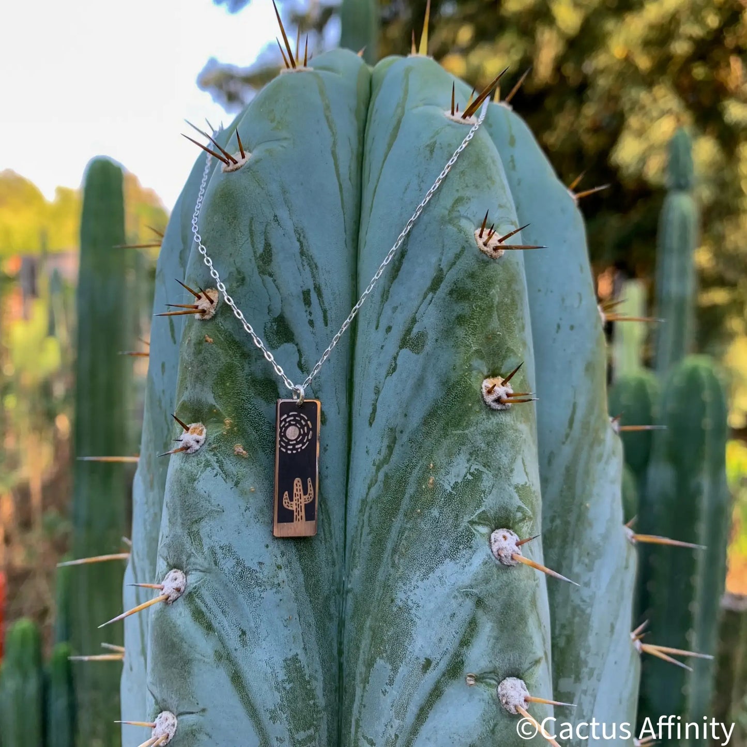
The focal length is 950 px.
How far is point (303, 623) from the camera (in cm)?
23.2
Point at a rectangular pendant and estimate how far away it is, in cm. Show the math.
Position in the image: (296, 468)
Endpoints: (295, 535), (298, 404)
Span in the image = sqrt((298 - 295)^2 + (535 - 404)^2) = 131 px
True span: about 3.2 cm
Depth = focal length * true span / span in the image = 950 * 3.2 / 131 = 23.2 cm
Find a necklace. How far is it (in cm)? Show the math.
Position in the image: (302, 409)
Endpoints: (273, 531), (485, 104)
Span in the image = sqrt((485 - 273)^2 + (531 - 104)^2) = 477 px
True span: about 11.5 cm
Depth = focal length * true span / span in the image = 950 * 11.5 / 477 = 22.9 cm
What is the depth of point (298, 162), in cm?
24.2
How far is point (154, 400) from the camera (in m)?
0.278
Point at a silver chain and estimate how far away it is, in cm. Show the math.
Position in the image: (367, 291)
Endpoints: (241, 322), (485, 112)
Span in the image = sqrt((485 - 241)^2 + (322 - 112)^2) = 322 px
True span: about 7.9 cm
Depth = focal length * true span / span in the image = 950 * 7.9 / 322 = 23.3 cm
